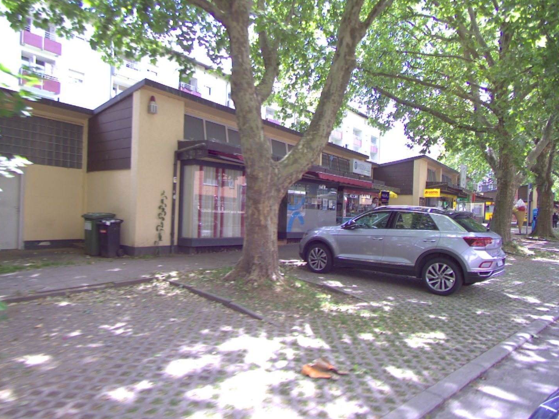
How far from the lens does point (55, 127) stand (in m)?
10.3

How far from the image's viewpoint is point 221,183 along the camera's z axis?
1092 centimetres

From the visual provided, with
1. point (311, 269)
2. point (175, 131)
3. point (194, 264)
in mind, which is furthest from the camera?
point (175, 131)

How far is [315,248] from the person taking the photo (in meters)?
8.99

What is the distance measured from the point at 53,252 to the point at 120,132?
3.41 metres

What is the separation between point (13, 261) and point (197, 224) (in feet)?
14.3

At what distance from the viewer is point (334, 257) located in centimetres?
872

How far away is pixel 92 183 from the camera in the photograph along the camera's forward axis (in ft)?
34.9

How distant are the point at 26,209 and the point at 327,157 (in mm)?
12213

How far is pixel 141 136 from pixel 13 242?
4.38 m

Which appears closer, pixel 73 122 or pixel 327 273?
pixel 327 273

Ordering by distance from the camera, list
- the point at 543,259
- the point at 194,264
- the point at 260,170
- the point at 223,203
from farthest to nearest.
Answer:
the point at 543,259 → the point at 223,203 → the point at 194,264 → the point at 260,170

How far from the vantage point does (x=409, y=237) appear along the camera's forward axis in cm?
771

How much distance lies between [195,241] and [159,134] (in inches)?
112

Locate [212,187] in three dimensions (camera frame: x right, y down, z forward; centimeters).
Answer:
(-189, -59, 1071)

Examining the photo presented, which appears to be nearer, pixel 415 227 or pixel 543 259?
pixel 415 227

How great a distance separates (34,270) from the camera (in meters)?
6.99

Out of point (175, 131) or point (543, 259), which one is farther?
point (543, 259)

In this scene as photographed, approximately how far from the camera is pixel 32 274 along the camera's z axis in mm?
6650

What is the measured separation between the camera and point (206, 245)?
36.1ft

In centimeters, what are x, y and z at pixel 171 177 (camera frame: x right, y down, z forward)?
(-290, -82, 1018)

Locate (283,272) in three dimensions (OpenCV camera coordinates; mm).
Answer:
(65, 1201, 7657)

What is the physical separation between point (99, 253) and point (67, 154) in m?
3.19
